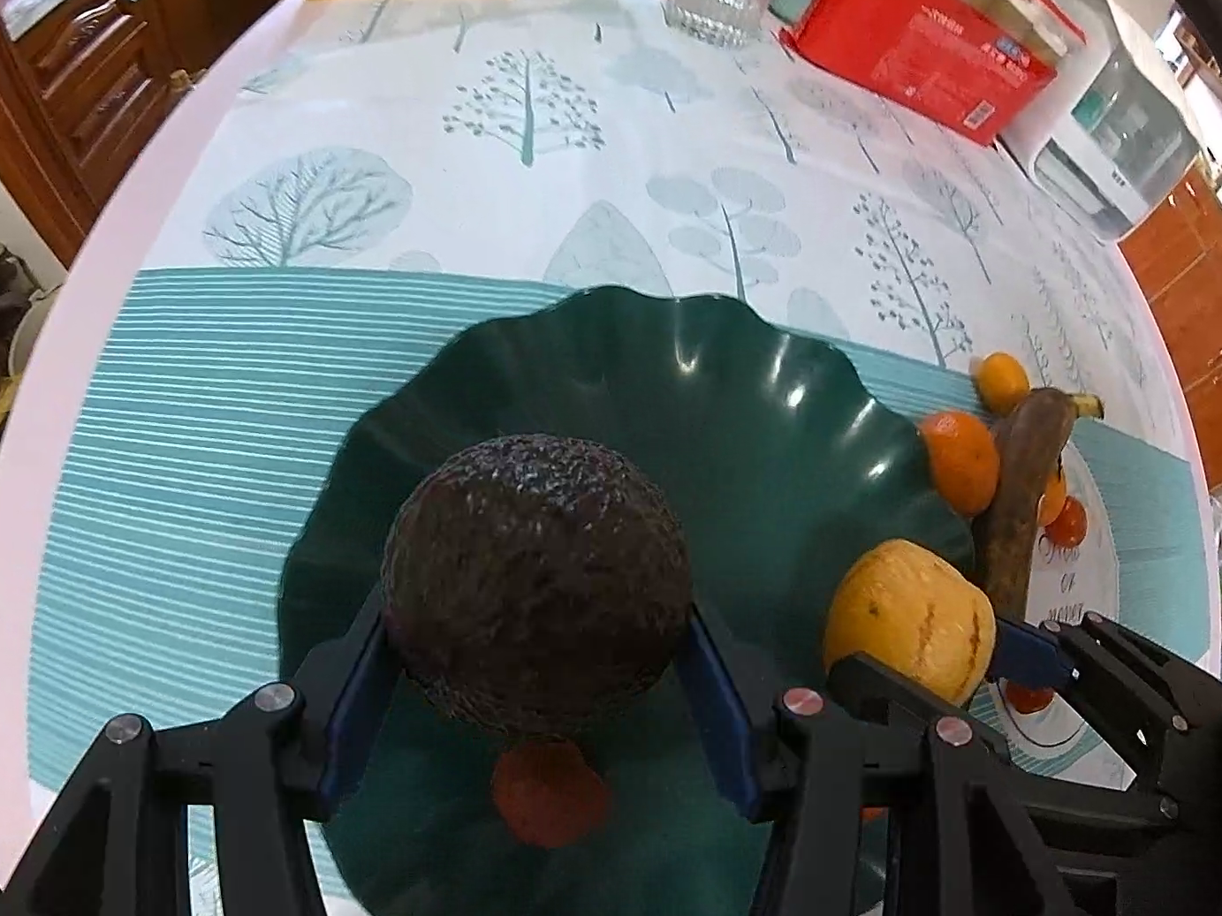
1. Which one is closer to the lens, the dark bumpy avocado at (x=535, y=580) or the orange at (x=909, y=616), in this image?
the dark bumpy avocado
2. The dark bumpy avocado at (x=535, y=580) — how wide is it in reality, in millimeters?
approximately 59 millimeters
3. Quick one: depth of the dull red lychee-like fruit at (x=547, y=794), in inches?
approximately 4.6 inches
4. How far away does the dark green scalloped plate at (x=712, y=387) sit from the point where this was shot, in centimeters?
approximately 18.3 centimeters
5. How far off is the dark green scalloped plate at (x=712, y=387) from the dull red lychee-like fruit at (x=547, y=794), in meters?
approximately 0.140 meters
